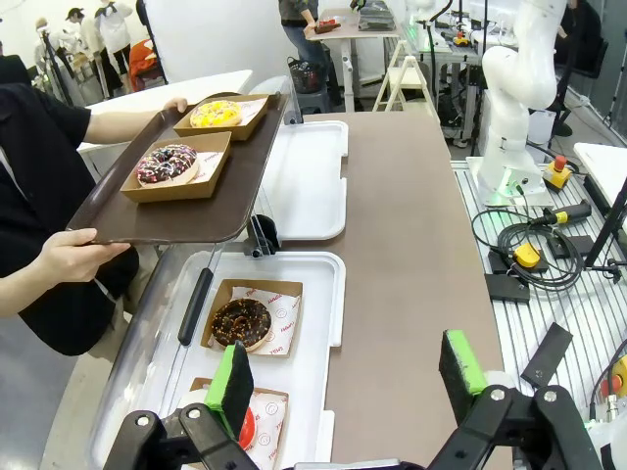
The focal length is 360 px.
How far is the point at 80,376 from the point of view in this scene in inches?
56.36

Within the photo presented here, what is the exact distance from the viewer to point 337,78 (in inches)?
111.28

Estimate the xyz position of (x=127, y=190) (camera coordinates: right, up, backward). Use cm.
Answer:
(-26.5, 7.1, -45.7)

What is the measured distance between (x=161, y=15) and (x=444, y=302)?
2337 millimetres

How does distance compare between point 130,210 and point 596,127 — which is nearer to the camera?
point 130,210

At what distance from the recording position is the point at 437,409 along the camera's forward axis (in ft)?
1.404

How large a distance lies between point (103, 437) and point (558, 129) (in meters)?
3.383

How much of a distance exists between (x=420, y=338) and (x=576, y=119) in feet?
11.515

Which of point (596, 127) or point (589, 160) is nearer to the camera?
point (589, 160)

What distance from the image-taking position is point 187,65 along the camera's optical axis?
2.128 meters

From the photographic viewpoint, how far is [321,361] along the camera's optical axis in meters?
0.489

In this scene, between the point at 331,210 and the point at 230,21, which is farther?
the point at 230,21

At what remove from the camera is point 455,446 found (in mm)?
78

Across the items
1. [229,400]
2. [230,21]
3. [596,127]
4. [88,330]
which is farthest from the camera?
[596,127]

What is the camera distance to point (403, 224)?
0.683 metres

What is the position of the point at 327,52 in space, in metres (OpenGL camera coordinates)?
(0.111, 1.421, -2.422)

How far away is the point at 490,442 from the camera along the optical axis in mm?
77

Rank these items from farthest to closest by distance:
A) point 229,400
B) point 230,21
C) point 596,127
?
1. point 596,127
2. point 230,21
3. point 229,400

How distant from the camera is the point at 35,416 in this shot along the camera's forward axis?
3.991 feet

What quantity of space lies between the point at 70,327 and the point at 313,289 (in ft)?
1.680

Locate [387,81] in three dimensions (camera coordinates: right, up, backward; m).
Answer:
(0.466, 0.992, -2.034)

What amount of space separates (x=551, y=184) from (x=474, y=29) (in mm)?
1984

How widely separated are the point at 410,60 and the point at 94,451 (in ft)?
7.063
